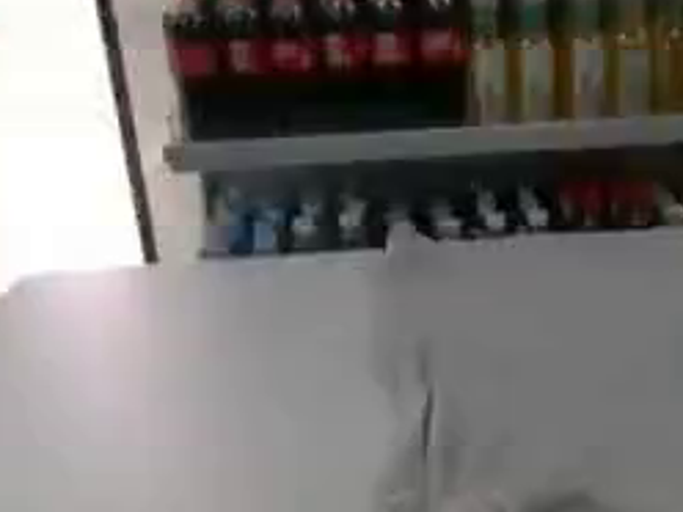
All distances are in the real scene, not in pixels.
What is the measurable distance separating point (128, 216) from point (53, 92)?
0.971 feet

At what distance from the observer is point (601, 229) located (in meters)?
1.417

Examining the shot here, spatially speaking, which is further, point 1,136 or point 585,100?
point 1,136

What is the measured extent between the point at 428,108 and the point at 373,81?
0.303 ft

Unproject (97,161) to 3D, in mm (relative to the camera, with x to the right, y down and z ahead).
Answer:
(-520, -200, 2084)

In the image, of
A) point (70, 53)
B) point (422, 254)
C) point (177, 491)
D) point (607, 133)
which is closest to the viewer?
point (177, 491)

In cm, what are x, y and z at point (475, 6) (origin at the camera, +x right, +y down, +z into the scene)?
(20.0, -36.1, 135.2)

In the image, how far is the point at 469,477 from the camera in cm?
35.4

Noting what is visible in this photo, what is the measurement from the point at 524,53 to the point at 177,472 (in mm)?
1089

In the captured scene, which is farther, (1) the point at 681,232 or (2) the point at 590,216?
(2) the point at 590,216

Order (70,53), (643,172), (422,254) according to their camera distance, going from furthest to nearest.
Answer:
(70,53)
(643,172)
(422,254)

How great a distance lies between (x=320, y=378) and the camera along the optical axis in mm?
471

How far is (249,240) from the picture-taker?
152.9 cm

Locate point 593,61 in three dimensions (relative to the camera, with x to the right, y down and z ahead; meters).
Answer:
(0.378, -0.288, 1.349)

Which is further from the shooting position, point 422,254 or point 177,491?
point 422,254

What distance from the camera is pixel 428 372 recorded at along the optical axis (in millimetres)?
449

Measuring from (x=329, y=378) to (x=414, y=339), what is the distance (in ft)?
0.170

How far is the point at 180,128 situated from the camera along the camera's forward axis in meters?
1.437

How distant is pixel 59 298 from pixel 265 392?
0.221m

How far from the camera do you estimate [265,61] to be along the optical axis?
1.375m

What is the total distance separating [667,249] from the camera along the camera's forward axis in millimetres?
592

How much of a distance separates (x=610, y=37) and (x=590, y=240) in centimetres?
82.4

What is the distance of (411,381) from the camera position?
0.442 m
